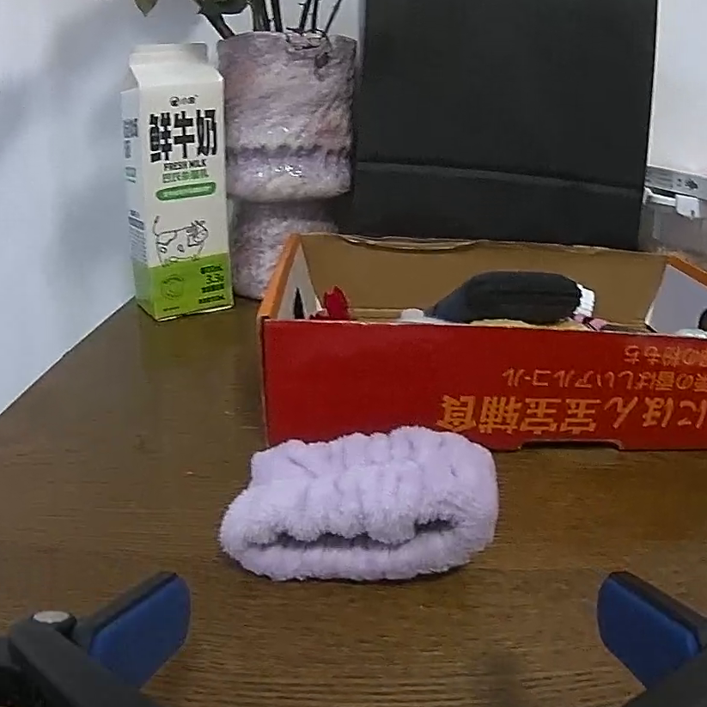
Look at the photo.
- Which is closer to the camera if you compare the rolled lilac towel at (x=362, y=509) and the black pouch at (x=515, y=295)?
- the rolled lilac towel
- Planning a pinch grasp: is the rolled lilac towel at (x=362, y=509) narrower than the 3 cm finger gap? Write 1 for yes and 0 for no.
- 0
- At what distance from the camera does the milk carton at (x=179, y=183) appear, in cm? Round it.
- about 47 cm
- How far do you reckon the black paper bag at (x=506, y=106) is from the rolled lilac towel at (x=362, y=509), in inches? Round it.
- about 16 in
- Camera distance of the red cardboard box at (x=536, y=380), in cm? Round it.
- about 31 cm
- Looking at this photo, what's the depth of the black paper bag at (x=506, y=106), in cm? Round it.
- about 49 cm
